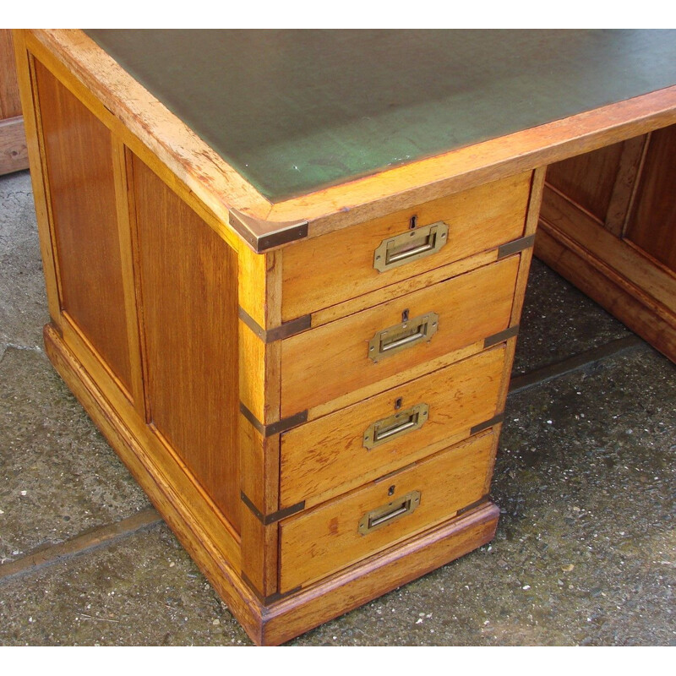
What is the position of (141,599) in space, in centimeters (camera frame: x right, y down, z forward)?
(-39, 51, 203)

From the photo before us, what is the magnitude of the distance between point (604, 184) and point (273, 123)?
135 cm

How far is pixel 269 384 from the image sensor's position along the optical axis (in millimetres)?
1587

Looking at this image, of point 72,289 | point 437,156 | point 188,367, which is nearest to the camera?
point 437,156

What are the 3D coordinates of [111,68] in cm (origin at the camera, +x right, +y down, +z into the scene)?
(-38, -46, 175)

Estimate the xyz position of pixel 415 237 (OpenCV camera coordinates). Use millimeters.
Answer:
(120, -156, 1610)

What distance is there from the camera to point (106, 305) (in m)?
2.15

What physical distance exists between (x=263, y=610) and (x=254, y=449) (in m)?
0.38

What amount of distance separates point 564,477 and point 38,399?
1251 millimetres

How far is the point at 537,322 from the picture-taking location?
9.16 feet

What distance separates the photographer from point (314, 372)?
5.36ft

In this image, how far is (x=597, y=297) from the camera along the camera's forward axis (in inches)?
112

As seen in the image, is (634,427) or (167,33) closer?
(167,33)

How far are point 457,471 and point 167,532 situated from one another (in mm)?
633

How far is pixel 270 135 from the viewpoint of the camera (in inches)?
63.4

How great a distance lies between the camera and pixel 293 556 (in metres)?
1.86

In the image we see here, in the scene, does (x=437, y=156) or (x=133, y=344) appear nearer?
(x=437, y=156)

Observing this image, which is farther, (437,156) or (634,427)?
(634,427)

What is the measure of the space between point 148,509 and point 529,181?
3.59 feet

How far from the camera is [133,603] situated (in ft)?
6.64

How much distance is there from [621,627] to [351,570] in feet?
1.79

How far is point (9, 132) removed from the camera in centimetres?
322

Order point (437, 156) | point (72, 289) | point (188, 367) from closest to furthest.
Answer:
1. point (437, 156)
2. point (188, 367)
3. point (72, 289)
